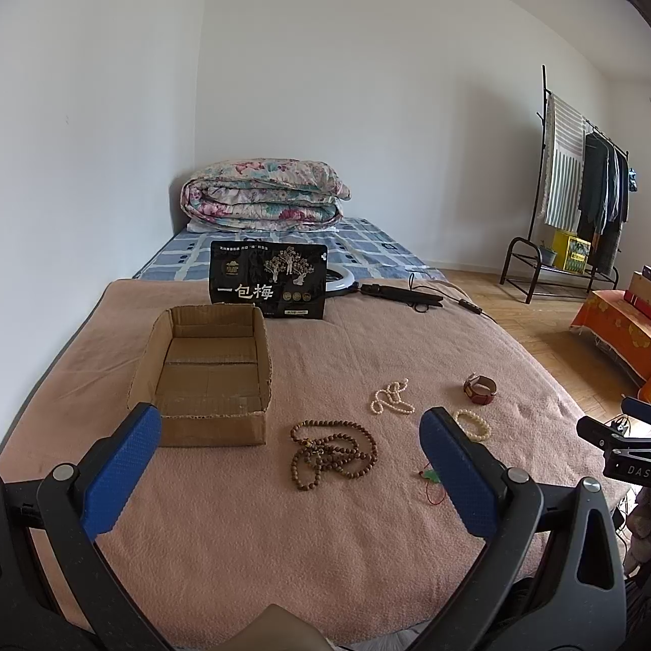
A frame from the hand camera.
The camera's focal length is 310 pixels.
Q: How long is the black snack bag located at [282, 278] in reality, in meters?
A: 0.233
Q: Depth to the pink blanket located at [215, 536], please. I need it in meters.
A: 0.247
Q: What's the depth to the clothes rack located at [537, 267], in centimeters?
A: 149.7
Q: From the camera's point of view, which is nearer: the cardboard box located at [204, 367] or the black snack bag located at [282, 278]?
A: cardboard box
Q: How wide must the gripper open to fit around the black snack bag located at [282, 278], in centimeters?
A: 14.6
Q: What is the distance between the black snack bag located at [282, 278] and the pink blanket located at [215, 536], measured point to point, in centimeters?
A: 47.7
